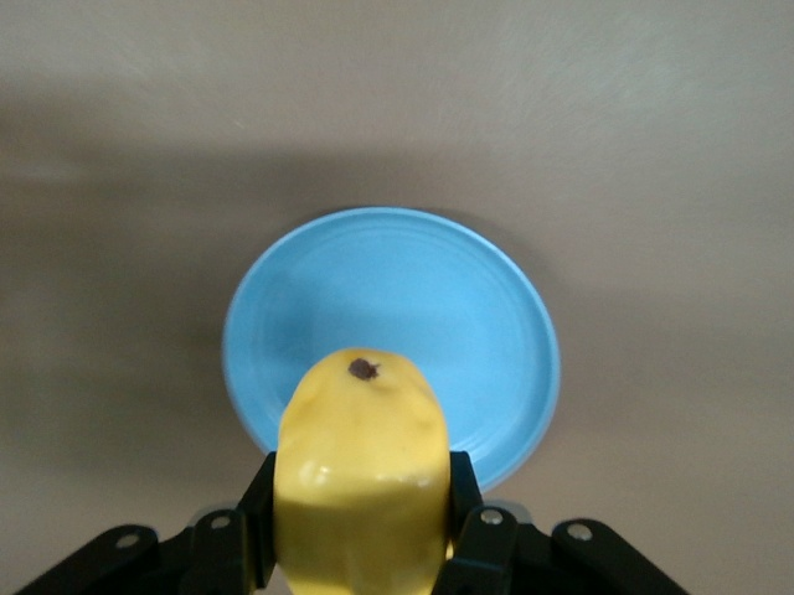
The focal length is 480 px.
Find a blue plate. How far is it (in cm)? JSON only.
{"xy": [406, 282], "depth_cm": 28.2}
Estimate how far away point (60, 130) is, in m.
0.283
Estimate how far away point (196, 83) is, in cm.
26.5
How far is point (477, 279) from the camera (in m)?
0.273
